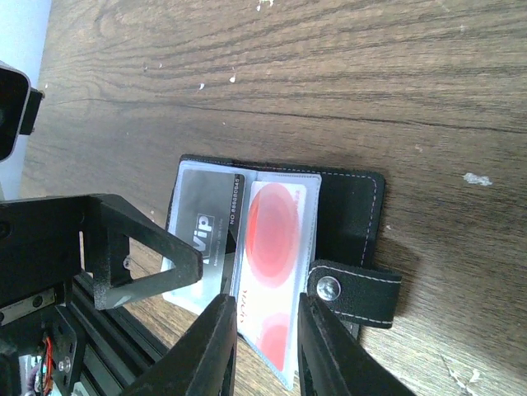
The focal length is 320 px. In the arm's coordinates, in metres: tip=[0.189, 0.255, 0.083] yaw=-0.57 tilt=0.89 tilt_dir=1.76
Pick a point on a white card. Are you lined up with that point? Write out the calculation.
White card: at (276, 239)
Going straight down, the gripper lands at: (340, 297)
Gap right in the picture ~ -0.034 m
Gap up in the picture ~ 0.023 m
Picture right, in the arm's axes = (cos(yaw), sin(yaw)) = (cos(-0.57), sin(-0.57)) = (0.842, -0.540)
Picture up, in the arm's axes = (-sin(yaw), cos(yaw)) = (0.540, 0.842)
Move = gap right * picture right + gap up * picture up = -0.034 * (0.842, -0.540) + 0.023 * (0.540, 0.842) = (-0.016, 0.038) m
New position = tip + move = (0.189, 0.255) + (-0.016, 0.038) = (0.173, 0.293) m
Distance to move = sqrt((-0.016)**2 + 0.038**2) = 0.041 m
Lined up (within 0.02 m)? 0.041 >= 0.02, so no
